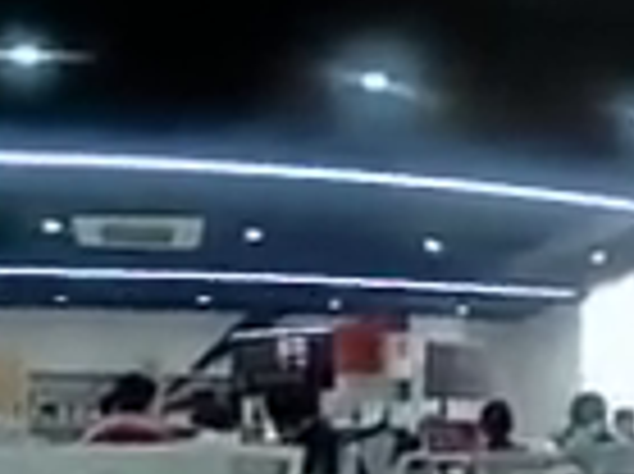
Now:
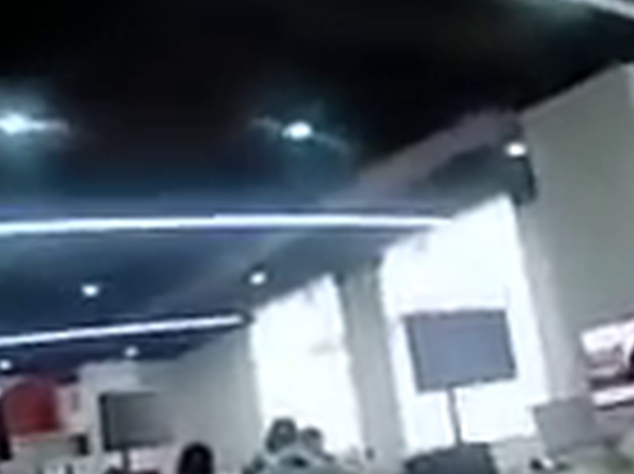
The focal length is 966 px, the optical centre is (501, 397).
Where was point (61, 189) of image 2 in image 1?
[409, 148]
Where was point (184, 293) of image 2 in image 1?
[522, 262]
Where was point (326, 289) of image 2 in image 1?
out of view
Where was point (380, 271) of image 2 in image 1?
out of view
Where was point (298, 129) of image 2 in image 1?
out of view
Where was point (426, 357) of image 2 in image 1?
out of view
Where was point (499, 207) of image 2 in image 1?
out of view
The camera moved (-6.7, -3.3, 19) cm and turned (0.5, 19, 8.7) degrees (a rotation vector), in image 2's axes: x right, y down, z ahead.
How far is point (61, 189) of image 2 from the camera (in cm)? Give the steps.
Match in image 1: (409, 148)
Lens distortion: too large to triangulate
Estimated depth ~ 496.0 cm
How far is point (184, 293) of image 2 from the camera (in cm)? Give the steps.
Match in image 1: (522, 262)
Lens distortion: too large to triangulate
Estimated depth ~ 593.6 cm
